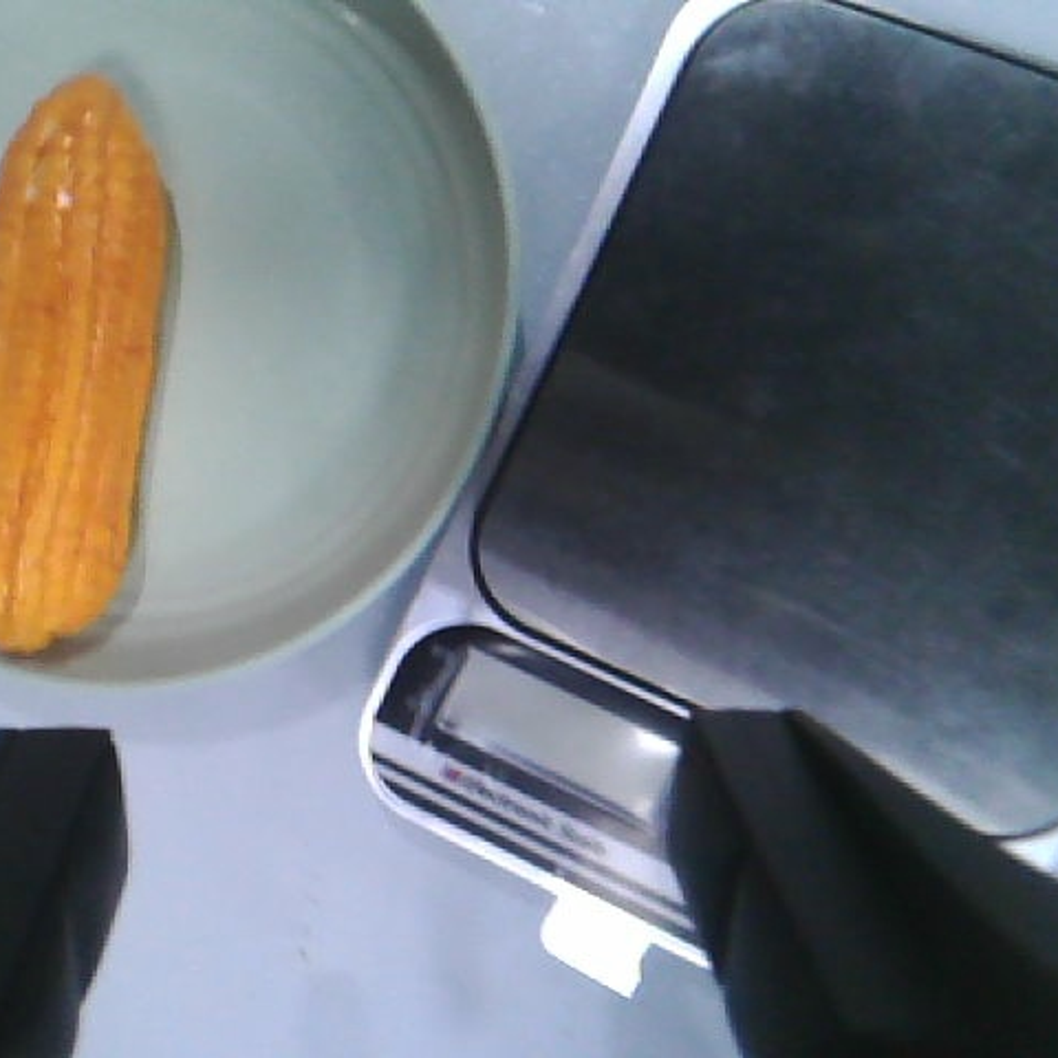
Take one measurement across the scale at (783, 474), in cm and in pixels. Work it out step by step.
Physical size ≈ 22.6 cm
Edges: (622, 991), (1023, 64)
Size in pixels = √((1023 - 622)² + (991 - 64)²) = 1010 px
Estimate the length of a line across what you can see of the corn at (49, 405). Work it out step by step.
Physical size ≈ 13.1 cm
Edges: (9, 650), (104, 80)
Size in pixels = √((104 - 9)² + (650 - 80)²) = 578 px
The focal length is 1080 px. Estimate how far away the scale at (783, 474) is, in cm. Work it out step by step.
Distance = focal length · physical size / size in pixels = 1080 · 22.6 / 1010 = 24.2 cm
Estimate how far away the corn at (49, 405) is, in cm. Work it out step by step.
Distance = focal length · physical size / size in pixels = 1080 · 13.1 / 578 = 24.5 cm
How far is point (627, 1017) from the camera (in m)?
0.28
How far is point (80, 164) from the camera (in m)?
0.24
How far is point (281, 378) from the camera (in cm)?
27.1
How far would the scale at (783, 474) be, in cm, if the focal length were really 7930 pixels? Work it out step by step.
Distance = focal length · physical size / size in pixels = 7930 · 22.6 / 1010 = 177.4 cm
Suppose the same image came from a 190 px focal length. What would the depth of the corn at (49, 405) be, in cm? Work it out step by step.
Distance = focal length · physical size / size in pixels = 190 · 13.1 / 578 = 4.3 cm
